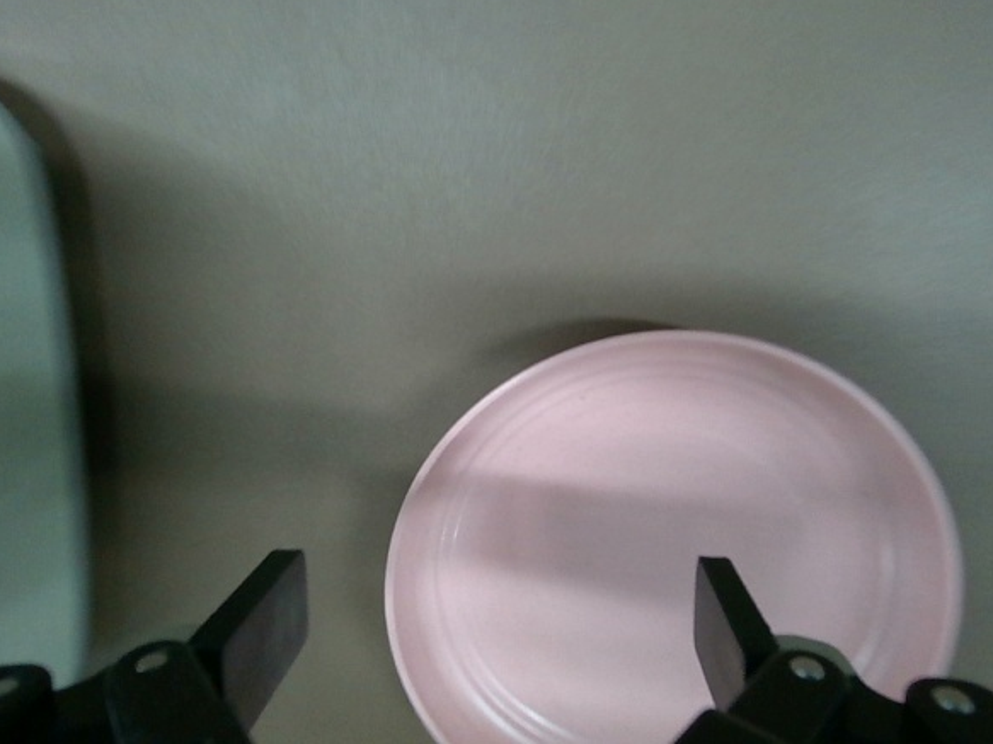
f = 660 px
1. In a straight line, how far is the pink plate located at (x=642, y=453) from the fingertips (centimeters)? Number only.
9.2
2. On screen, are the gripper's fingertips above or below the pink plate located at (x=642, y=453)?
below
